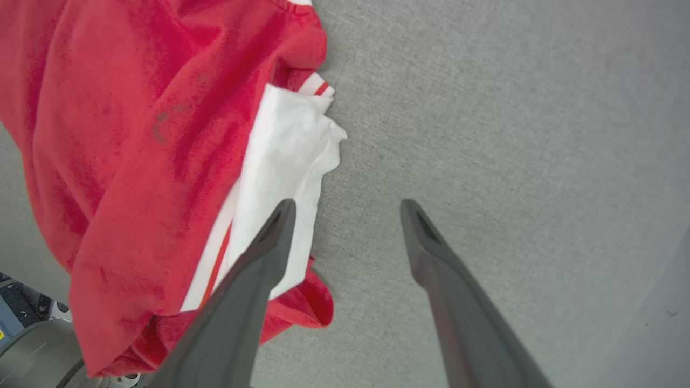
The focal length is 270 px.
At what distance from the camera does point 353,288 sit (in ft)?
0.622

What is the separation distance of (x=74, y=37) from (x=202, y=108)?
85 mm

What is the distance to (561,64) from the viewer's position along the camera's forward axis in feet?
0.560

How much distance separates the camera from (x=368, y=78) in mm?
164

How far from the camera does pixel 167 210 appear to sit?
0.142 m

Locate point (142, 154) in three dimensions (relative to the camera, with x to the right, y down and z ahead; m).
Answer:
(-0.105, -0.019, 0.135)

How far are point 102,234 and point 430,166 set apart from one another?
0.641 feet

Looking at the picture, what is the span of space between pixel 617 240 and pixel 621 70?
0.416 ft

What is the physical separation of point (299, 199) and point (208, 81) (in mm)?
79

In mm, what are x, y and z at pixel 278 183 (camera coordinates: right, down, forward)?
(-34, -4, 140)

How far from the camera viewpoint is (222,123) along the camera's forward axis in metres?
0.145

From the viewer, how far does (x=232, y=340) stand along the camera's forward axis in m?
0.060

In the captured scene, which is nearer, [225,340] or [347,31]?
[225,340]

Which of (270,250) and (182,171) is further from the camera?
(182,171)

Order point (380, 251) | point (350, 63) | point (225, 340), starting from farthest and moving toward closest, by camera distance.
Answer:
1. point (380, 251)
2. point (350, 63)
3. point (225, 340)

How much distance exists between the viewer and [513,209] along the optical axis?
185mm

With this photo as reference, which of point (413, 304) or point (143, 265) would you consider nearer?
point (143, 265)

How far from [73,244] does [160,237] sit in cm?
6.9

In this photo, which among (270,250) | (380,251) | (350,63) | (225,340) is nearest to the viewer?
(225,340)

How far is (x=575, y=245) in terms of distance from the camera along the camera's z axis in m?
0.193

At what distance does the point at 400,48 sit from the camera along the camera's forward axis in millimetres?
162

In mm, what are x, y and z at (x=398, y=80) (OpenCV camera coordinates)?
(34, -70, 165)

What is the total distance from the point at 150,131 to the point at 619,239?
33.0cm
